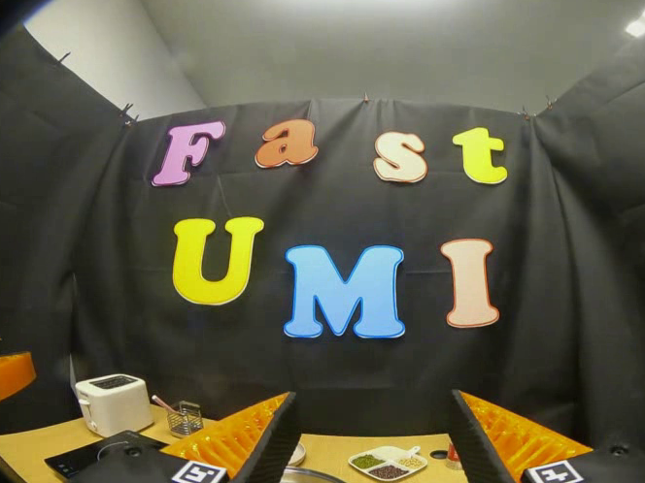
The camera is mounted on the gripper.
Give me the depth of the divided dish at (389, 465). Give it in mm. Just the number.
531
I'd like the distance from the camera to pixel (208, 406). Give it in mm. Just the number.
852
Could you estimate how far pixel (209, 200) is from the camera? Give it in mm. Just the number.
1075
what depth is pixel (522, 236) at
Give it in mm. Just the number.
890
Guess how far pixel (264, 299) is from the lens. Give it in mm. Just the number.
939
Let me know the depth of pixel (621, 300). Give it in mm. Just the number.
542
